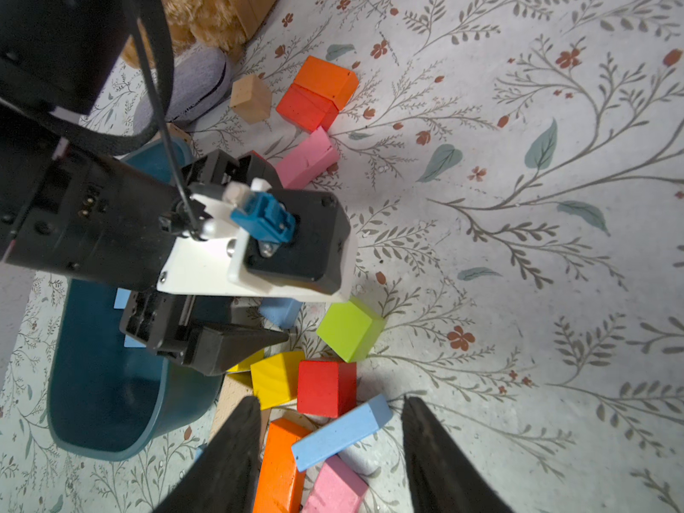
**Which is closest to the camera between the spot at pixel (27, 202) and the long blue bar at (341, 433)?**
spot at pixel (27, 202)

**Which is closest to the camera between the spot at pixel (38, 142) and the spot at pixel (147, 381)?**
spot at pixel (38, 142)

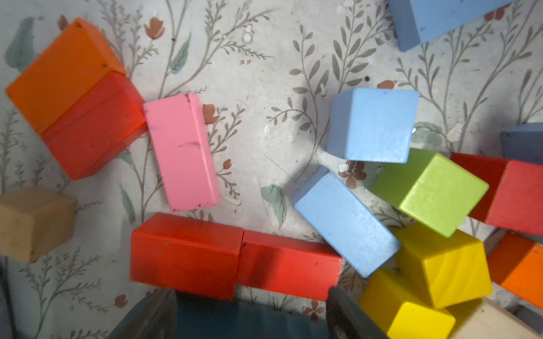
**Which is closest to the camera between the cube at (372, 125) and the spot at pixel (123, 168)?**
cube at (372, 125)

